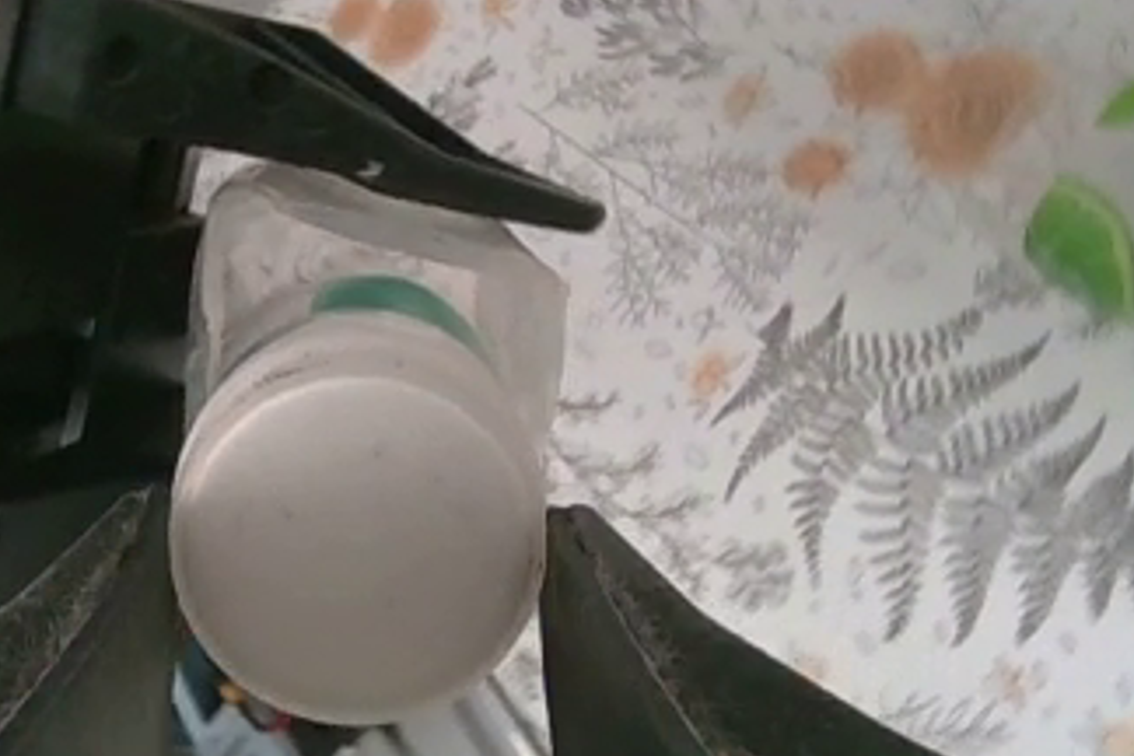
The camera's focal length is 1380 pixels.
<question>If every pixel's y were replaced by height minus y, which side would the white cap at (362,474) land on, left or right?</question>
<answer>left</answer>
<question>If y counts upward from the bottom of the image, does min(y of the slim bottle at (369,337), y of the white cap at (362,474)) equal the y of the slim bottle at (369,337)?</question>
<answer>no</answer>
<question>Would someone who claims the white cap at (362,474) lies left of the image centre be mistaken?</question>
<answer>no</answer>
